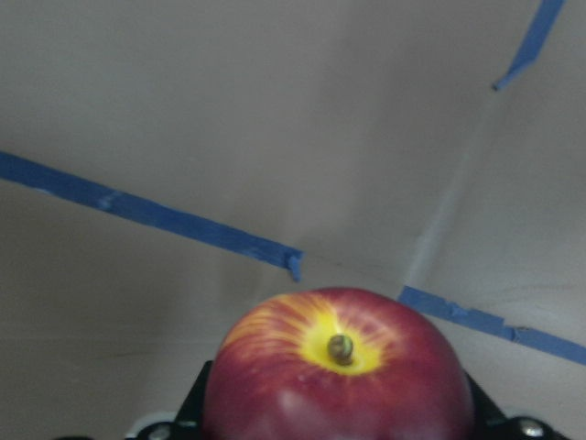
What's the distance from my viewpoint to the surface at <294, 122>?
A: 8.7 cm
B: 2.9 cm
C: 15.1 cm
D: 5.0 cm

C

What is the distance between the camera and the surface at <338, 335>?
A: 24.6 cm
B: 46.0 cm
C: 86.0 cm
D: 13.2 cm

D

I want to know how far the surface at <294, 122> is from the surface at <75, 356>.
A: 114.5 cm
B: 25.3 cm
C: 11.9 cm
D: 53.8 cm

C

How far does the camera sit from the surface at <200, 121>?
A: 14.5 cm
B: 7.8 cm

A

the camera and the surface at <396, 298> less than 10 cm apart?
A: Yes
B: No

B

